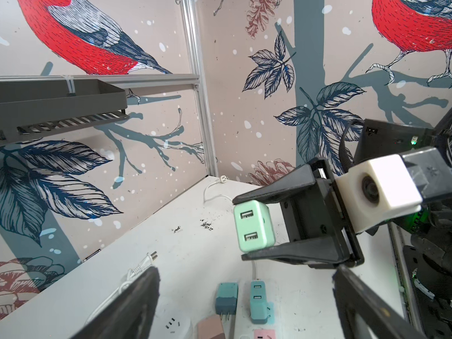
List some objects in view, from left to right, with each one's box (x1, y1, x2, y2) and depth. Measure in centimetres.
- white power strip: [149, 297, 193, 339], 33.2 cm
- teal power adapter: [215, 282, 238, 319], 36.3 cm
- white power strip: [233, 279, 284, 339], 31.5 cm
- teal USB charger: [234, 200, 275, 253], 16.4 cm
- teal power adapter: [250, 280, 270, 324], 30.4 cm

